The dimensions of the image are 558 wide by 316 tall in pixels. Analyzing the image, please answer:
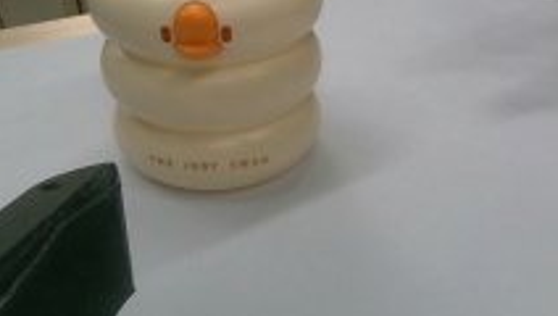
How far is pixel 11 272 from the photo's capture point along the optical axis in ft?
0.217

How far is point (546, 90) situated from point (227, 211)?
0.732 feet

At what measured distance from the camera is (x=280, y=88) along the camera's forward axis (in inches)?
9.90

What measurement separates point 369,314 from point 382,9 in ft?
1.044

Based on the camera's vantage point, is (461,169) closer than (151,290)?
No

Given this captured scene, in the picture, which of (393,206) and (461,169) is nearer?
(393,206)

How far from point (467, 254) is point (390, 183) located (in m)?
0.055

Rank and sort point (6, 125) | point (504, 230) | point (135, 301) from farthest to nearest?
point (6, 125) → point (504, 230) → point (135, 301)

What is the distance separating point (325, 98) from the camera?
0.345 meters

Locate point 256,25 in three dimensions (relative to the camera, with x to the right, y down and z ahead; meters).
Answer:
(-0.008, -0.053, 0.227)

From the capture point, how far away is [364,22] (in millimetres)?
443

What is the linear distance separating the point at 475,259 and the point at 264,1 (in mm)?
137

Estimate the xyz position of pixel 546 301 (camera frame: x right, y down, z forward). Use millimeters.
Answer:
(104, 56, 213)

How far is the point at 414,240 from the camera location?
24.3cm

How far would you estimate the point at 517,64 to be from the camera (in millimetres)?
380

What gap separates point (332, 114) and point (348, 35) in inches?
4.51

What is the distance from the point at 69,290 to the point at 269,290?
154 mm

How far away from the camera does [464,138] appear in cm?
30.6

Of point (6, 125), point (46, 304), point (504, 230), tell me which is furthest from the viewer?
point (6, 125)

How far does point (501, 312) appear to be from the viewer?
0.211 meters

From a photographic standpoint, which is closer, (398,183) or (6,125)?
(398,183)

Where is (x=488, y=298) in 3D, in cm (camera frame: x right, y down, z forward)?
(8.2, 5.5, 21.5)

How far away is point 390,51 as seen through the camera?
1.313 feet
